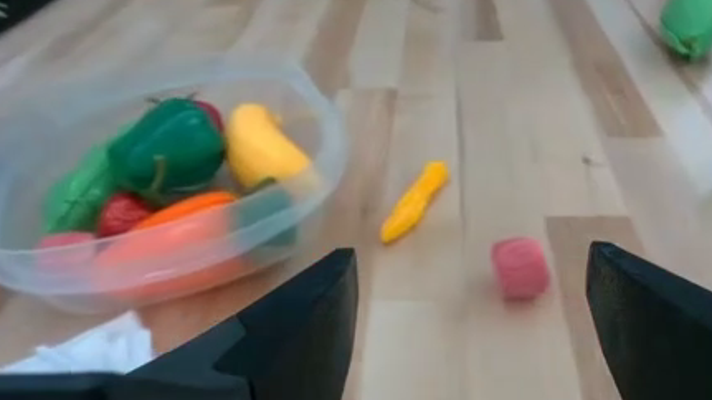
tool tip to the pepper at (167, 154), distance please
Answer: Roughly 218 mm.
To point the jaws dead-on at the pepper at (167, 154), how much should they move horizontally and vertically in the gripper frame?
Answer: 140 mm left, 28 mm down.
